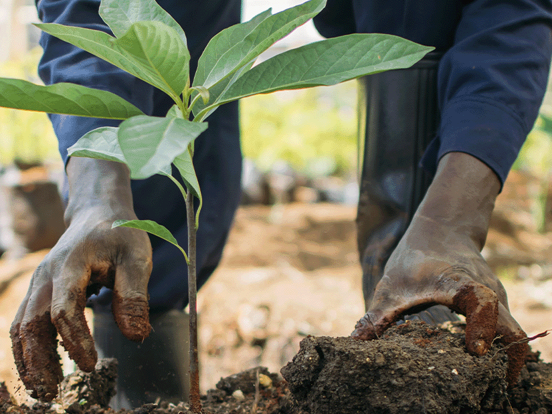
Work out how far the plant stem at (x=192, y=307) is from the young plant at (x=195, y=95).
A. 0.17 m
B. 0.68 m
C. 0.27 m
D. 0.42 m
A
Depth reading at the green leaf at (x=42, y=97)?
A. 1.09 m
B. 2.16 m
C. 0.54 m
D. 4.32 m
C
